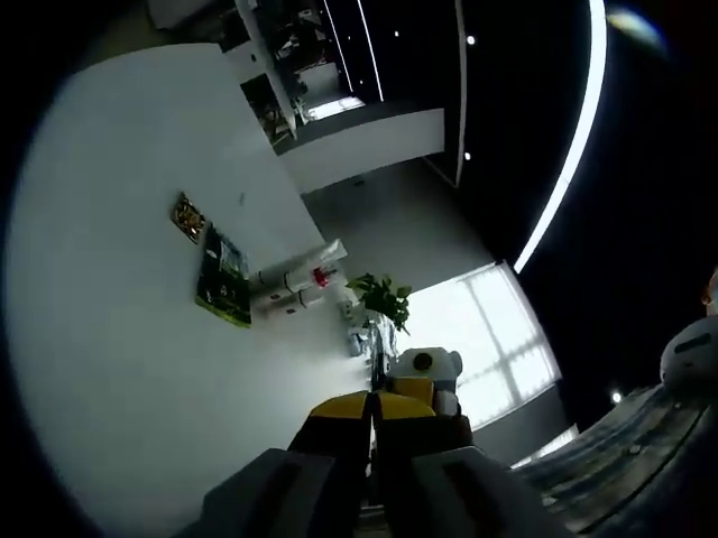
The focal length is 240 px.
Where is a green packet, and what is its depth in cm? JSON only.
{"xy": [222, 281], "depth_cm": 30.3}
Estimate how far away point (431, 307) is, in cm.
264.9
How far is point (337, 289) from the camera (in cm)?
130.2
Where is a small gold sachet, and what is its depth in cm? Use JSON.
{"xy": [186, 216], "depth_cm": 25.0}
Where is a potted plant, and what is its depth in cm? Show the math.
Position in the image: (380, 297)
Edges: (357, 276), (409, 312)
Apparent size = √((409 - 357)² + (312 - 276)²) = 63 px
True size ≈ 33.8 cm
Distance = focal length · true size / apparent size = 240 · 33.8 / 63 = 128.8 cm
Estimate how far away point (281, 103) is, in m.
1.624
